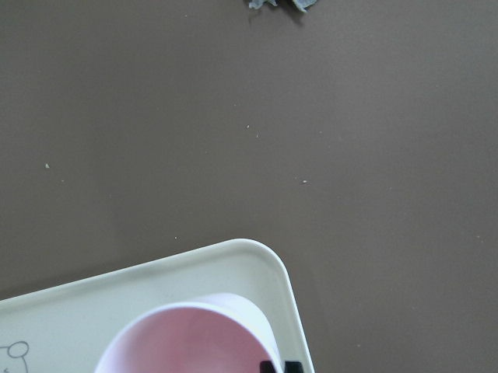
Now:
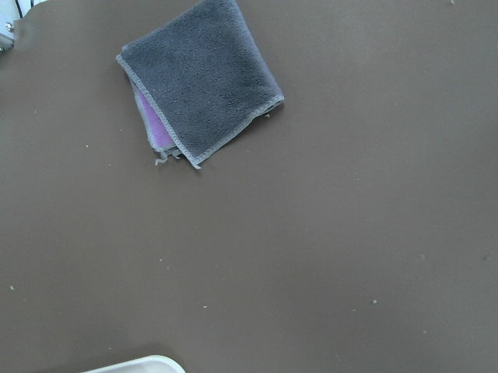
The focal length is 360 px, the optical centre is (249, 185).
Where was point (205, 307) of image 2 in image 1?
[304, 181]
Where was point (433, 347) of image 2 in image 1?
out of view
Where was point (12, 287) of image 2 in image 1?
[47, 168]
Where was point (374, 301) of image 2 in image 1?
out of view
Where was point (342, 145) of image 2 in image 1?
out of view
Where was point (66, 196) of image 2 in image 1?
[127, 54]
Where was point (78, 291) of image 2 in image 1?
[137, 168]
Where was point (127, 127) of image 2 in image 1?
out of view
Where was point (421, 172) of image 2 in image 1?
out of view
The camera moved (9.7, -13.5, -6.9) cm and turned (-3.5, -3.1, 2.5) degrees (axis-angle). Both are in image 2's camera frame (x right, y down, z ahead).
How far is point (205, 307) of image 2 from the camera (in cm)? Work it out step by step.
In image 1: (304, 181)
Lens distortion: small
Without the rotation = (304, 181) rotated by (3.5, 3.1, -2.5) degrees = (324, 156)
Disparity in y = 156 - 307 = -151 px
Pixels from centre = 156 - 185 = -29 px
Depth = (focal length * move down - pixels from centre * move ahead) / disparity = (360 * (-13.5) - (-29) * (-6.9)) / (-151) = (-4860 - 200.1) / (-151) = -5060.1 / (-151) = 33.5 cm
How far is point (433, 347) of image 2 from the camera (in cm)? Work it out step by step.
In image 1: out of view, so can't triangulate
Depth ~ 29.6 cm
